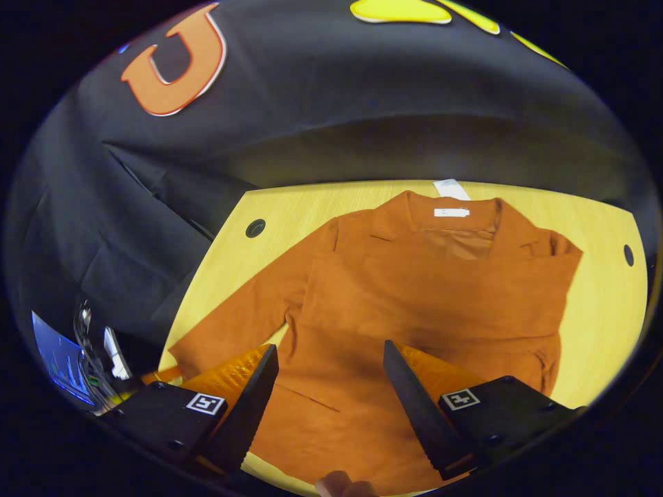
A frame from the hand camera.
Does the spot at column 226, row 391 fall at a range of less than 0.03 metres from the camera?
No.
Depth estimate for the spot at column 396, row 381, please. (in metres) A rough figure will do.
About 0.11 metres.
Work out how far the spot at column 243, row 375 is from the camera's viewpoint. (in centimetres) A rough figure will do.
About 9 centimetres.
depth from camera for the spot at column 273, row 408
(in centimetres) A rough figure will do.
About 23 centimetres.
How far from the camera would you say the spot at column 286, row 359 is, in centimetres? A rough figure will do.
About 28 centimetres.
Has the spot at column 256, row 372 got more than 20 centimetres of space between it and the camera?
No.
